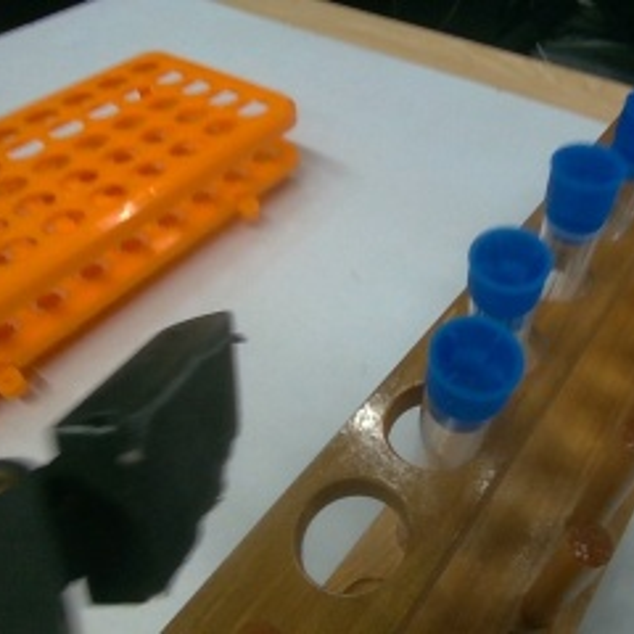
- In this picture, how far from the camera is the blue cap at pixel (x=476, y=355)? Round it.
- 10cm
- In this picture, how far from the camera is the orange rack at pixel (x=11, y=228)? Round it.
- 24cm
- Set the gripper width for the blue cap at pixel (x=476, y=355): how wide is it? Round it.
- 2cm
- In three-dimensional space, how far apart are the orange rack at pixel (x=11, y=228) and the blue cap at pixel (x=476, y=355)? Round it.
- 23cm
